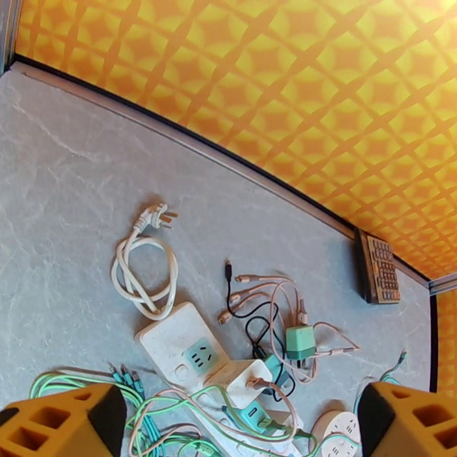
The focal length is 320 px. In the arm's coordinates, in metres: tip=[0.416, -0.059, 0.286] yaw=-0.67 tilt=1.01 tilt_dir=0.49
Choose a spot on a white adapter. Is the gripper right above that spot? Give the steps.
White adapter: at (334, 421)
Spot straight below the gripper: (102, 369)
Gap right in the picture ≈ 0.334 m
Gap up in the picture ≈ -0.083 m
Picture right, in the arm's axes = (cos(yaw), sin(yaw)) = (cos(-0.67), sin(-0.67)) = (0.784, -0.621)
Picture up, in the arm's axes = (-sin(yaw), cos(yaw)) = (0.621, 0.784)
Move = gap right × picture right + gap up × picture up = 0.334 × (0.784, -0.621) + (-0.083) × (0.621, 0.784) = (0.210, -0.272) m
Target = tip + move = (0.416, -0.059) + (0.210, -0.272) = (0.626, -0.331) m
Distance to move = √(0.210² + (-0.272)²) = 0.344 m
Lined up (within 0.02 m)? 0.344 ≥ 0.02, so no
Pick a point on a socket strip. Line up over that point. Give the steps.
Socket strip: at (186, 354)
Spot straight below the gripper: (102, 369)
Gap right in the picture ≈ 0.088 m
Gap up in the picture ≈ 0.025 m
Picture right, in the arm's axes = (cos(yaw), sin(yaw)) = (cos(-0.67), sin(-0.67)) = (0.784, -0.621)
Picture up, in the arm's axes = (-sin(yaw), cos(yaw)) = (0.621, 0.784)
Move = gap right × picture right + gap up × picture up = 0.088 × (0.784, -0.621) + 0.025 × (0.621, 0.784) = (0.085, -0.035) m
Target = tip + move = (0.416, -0.059) + (0.085, -0.035) = (0.501, -0.094) m
Distance to move = √(0.085² + (-0.035)²) = 0.092 m
Lined up before the move (within 0.02 m)? 0.092 ≥ 0.02, so no
